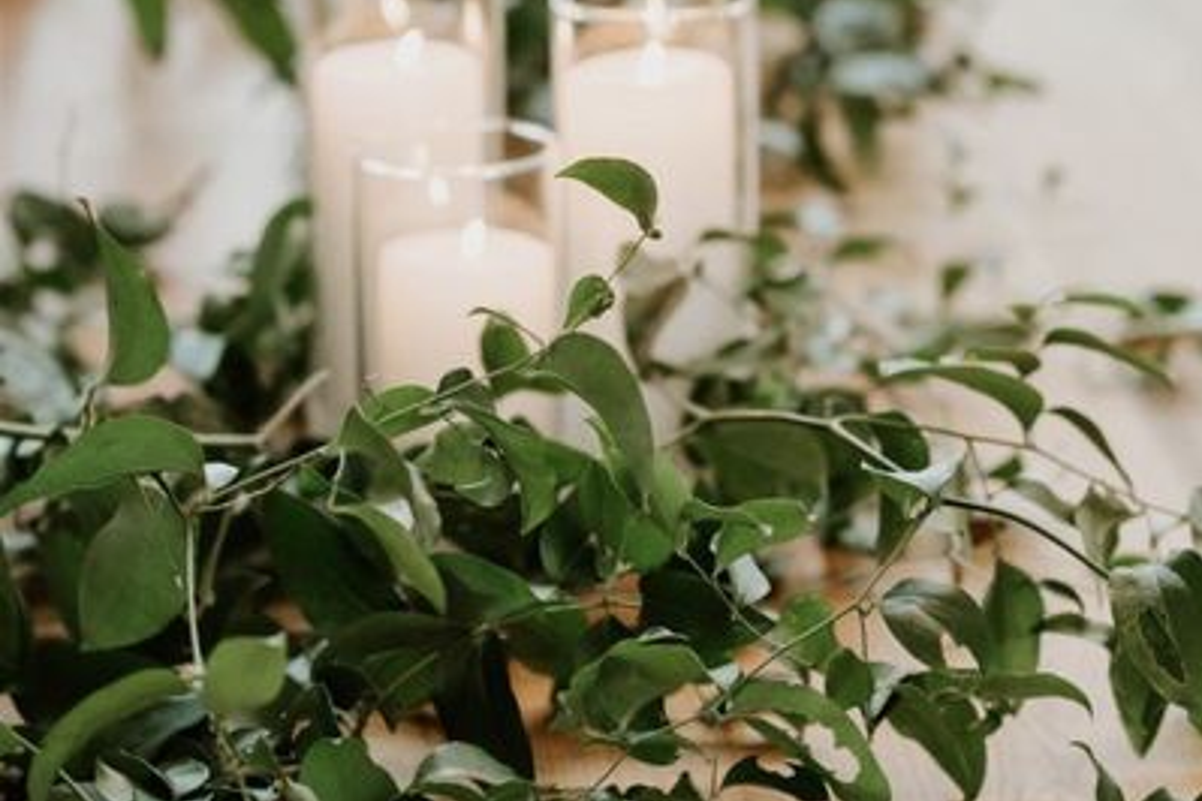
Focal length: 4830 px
The distance from the lit candle at pixel [366, 124] to the green leaf at pixel [1173, 630] is 0.53 m.
The width across the lit candle at pixel [366, 124] works out to 0.07 m.
End to end, the lit candle at pixel [366, 124] spans about 0.16 m.
Looking through the camera, the green leaf at pixel [1173, 630] is about 1.63 m away.
The clear glass candle holder at pixel [390, 52] is at a depth of 2.05 m.
